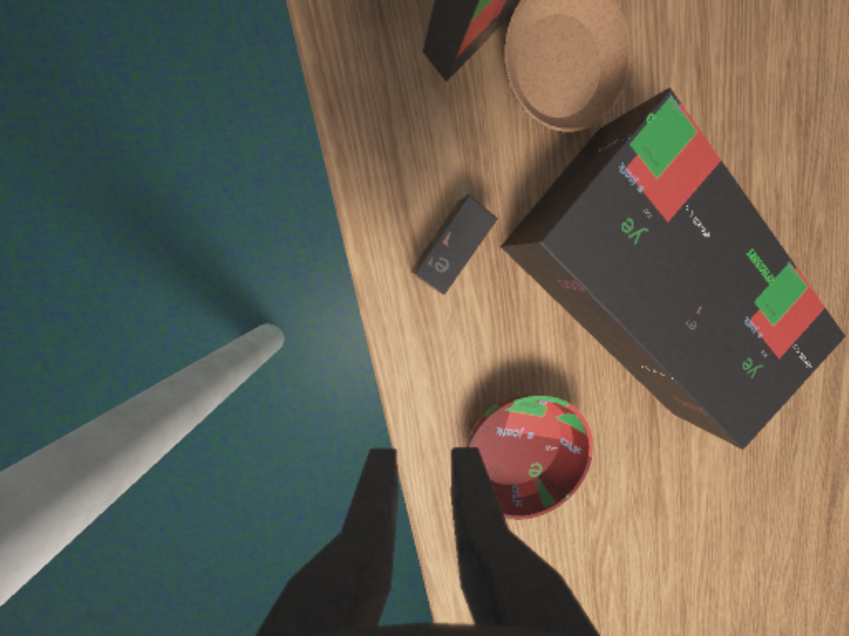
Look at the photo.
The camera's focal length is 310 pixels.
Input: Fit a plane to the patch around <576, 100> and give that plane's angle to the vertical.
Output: 89 deg
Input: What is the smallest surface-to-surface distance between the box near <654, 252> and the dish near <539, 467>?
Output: 4.6 centimetres
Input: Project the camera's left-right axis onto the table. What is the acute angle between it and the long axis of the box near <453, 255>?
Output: 55 deg
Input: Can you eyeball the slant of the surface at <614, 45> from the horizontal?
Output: 44 deg
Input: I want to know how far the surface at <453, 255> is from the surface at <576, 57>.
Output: 13.6 centimetres
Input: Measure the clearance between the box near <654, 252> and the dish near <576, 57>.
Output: 0.5 centimetres
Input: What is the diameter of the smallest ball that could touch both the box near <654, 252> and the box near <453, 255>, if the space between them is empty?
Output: 1.7 centimetres
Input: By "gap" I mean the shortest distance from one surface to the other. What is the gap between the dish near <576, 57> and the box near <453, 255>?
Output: 5.6 centimetres
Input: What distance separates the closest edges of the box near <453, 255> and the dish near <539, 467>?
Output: 7.6 centimetres
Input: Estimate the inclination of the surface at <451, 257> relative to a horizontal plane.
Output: 0 deg
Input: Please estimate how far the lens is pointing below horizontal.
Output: 76 deg
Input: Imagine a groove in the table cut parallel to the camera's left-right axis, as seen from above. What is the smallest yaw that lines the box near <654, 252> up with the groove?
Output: 40 deg
